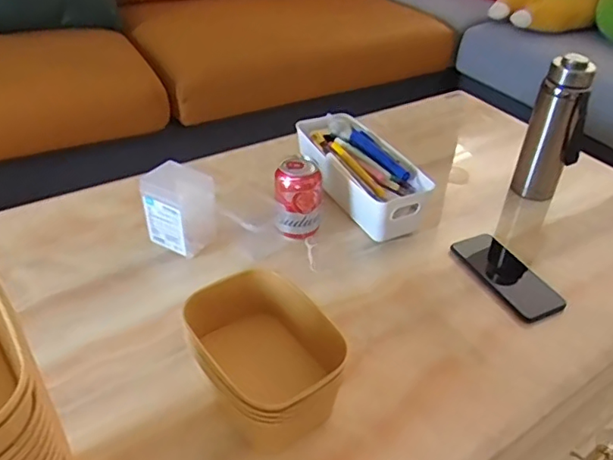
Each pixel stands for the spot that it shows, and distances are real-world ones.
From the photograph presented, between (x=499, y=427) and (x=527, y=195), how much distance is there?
47.7 centimetres

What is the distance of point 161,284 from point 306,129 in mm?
348

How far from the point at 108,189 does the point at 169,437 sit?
0.420 meters

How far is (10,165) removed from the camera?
1.384 metres

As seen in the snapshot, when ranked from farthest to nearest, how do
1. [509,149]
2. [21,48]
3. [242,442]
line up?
1. [21,48]
2. [509,149]
3. [242,442]

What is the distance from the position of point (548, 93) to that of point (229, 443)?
2.098 feet

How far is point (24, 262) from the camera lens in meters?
0.740

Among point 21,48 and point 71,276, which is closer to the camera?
point 71,276

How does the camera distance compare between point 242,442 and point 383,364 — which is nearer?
point 242,442

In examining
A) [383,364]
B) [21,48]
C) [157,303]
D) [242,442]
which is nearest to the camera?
[242,442]

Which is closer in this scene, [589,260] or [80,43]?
[589,260]

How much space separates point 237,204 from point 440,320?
330 millimetres

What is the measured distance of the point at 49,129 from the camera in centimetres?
135.1

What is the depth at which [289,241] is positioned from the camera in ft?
2.525

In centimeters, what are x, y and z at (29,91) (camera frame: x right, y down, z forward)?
(-64.4, -32.4, 132.0)

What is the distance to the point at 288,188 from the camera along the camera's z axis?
0.728 meters

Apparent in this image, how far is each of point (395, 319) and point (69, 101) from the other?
3.438ft

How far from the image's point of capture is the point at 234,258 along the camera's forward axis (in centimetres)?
74.8

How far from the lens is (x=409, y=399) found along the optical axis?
0.573 metres

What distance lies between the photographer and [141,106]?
1363 mm

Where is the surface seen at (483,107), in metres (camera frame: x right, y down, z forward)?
(0.374, -0.257, 1.128)

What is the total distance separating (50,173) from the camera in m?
1.418

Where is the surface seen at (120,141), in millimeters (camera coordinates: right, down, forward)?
(-473, -227, 1430)
